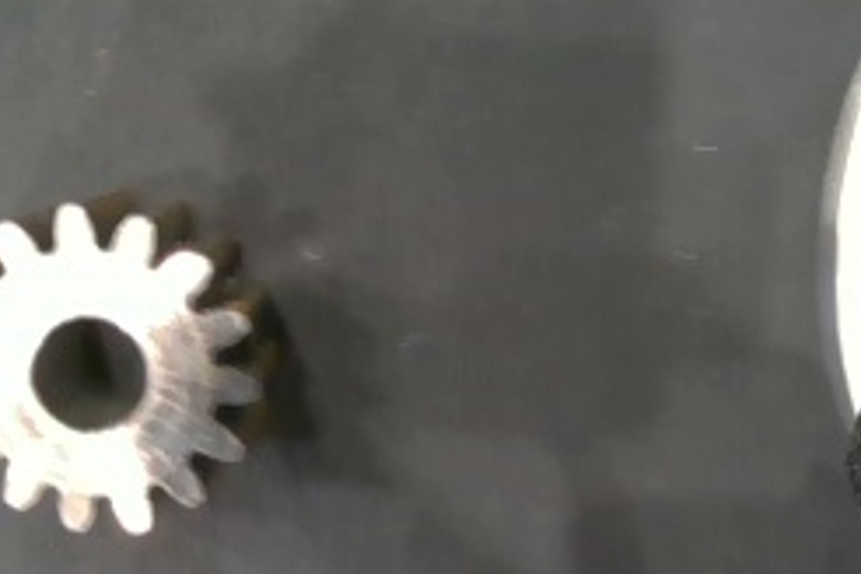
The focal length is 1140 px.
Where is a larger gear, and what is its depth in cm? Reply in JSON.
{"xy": [89, 344], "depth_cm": 14.8}
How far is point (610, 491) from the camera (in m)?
0.17
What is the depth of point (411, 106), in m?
0.15
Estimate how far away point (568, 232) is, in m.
0.16
